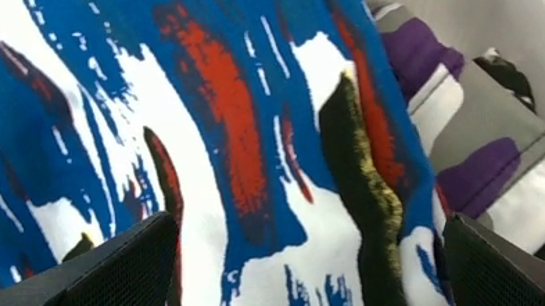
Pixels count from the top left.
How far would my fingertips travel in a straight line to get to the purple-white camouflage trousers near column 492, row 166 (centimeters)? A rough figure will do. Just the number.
13
